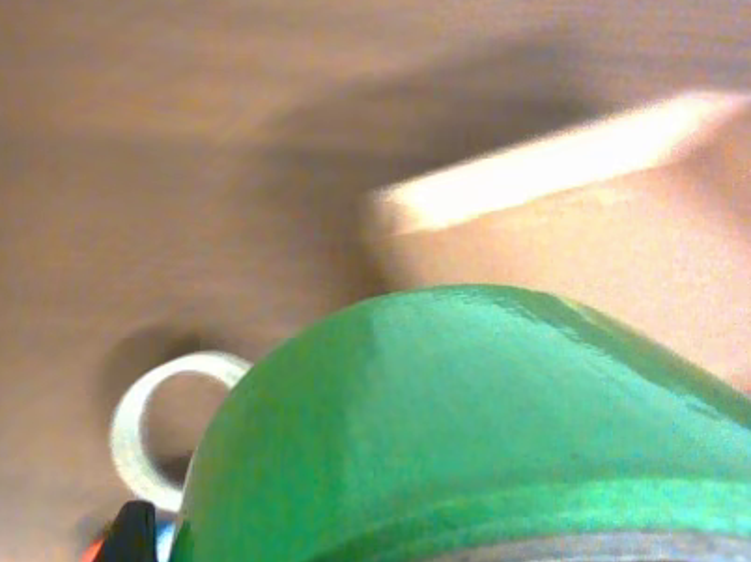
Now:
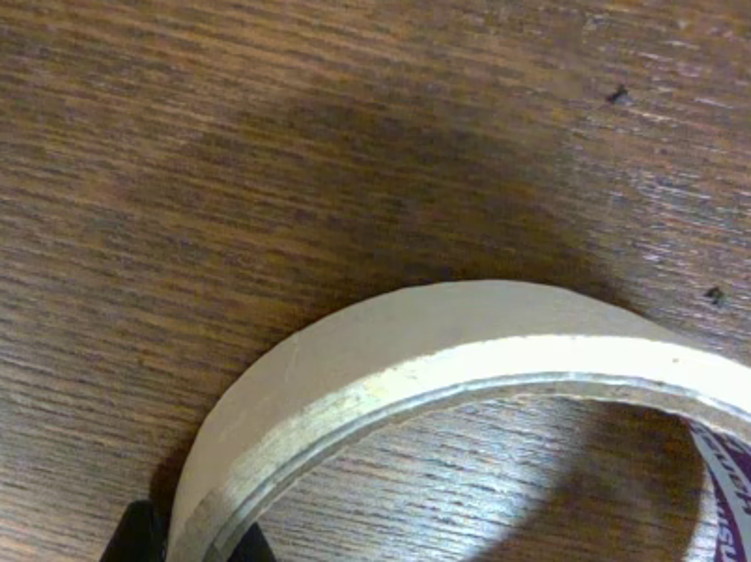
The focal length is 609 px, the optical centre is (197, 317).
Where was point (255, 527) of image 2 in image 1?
on the gripper
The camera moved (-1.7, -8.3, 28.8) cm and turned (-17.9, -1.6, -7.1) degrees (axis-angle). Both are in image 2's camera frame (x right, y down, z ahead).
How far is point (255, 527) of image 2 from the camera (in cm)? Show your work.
Match in image 1: it moves with the camera, so can't triangulate
Depth by eye ~ 8.1 cm
